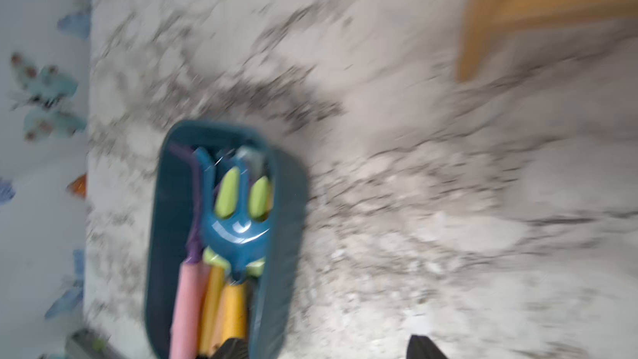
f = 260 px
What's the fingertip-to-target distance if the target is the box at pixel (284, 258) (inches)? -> I'd put it at 5.2 in.
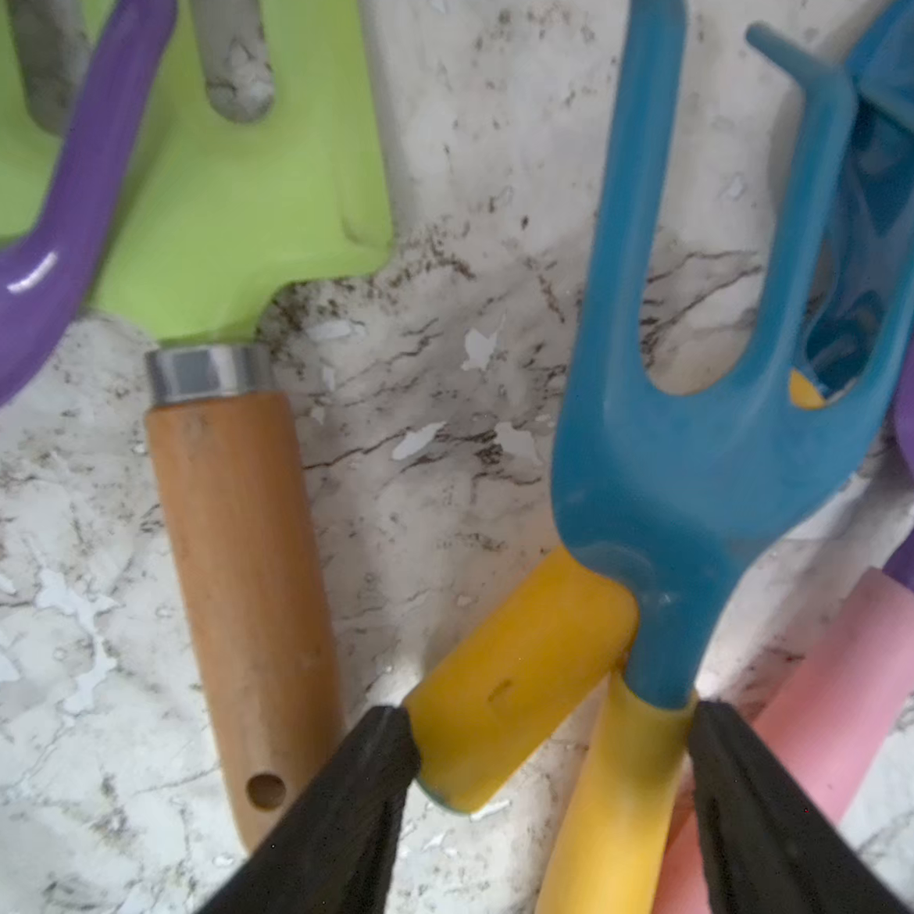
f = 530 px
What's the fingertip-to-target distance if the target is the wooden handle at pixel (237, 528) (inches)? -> I'd put it at 2.6 in.
